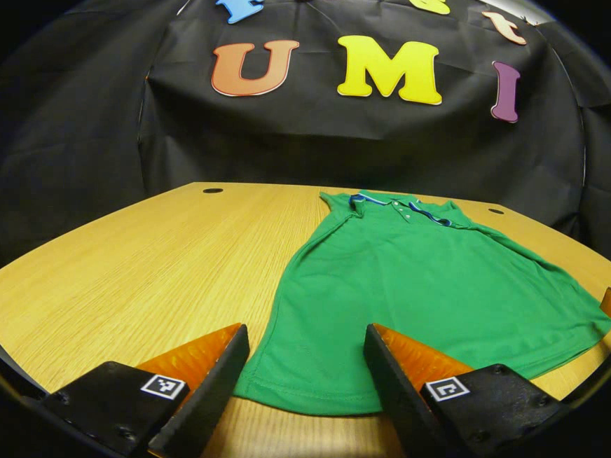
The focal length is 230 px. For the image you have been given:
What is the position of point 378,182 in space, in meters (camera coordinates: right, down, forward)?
(0.221, -0.162, 0.648)

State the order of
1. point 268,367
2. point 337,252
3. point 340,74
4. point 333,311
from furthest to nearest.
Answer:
point 340,74, point 337,252, point 333,311, point 268,367

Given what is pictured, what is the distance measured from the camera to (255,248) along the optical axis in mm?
265

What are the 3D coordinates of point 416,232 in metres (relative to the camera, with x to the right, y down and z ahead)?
(0.169, 0.005, 0.313)

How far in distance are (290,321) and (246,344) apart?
42 millimetres

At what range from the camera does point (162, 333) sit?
126mm

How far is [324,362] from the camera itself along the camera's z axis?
0.120 m

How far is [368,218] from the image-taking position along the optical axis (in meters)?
0.370

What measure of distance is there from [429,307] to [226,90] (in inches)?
31.51

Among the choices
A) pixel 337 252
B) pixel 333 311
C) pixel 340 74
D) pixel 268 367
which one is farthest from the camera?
pixel 340 74

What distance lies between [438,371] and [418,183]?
2.221 feet

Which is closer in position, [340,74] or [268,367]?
[268,367]

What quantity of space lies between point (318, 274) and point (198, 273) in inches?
4.80

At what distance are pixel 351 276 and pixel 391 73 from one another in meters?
0.695

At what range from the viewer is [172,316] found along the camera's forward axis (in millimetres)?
145

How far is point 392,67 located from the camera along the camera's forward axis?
486mm

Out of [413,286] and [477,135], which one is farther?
[477,135]

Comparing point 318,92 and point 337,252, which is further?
point 318,92

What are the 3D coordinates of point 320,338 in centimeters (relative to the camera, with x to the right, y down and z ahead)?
(1.0, 8.7, 14.0)

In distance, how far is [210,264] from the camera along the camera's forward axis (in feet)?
0.735

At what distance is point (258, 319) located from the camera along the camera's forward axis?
15.8cm

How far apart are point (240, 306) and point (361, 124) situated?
62.3cm

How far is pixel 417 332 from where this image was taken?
0.465 feet
